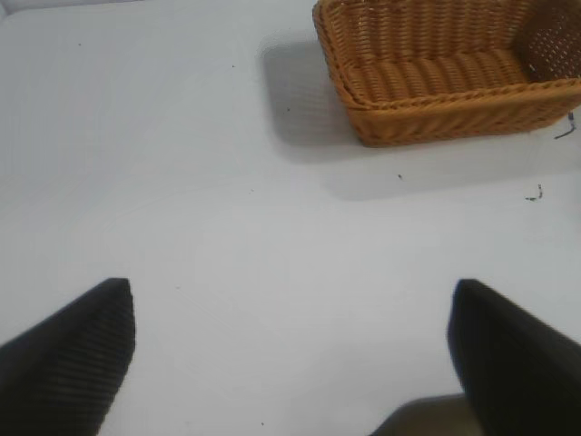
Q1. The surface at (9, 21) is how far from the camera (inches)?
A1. about 22.7 in

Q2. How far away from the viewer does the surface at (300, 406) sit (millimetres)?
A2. about 312 mm

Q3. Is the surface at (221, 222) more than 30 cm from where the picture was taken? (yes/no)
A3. yes

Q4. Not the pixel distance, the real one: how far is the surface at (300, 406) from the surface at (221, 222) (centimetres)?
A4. about 16.3 cm

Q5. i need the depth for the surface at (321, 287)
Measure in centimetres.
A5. about 36.3 cm

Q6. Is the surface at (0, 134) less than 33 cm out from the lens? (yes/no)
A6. no

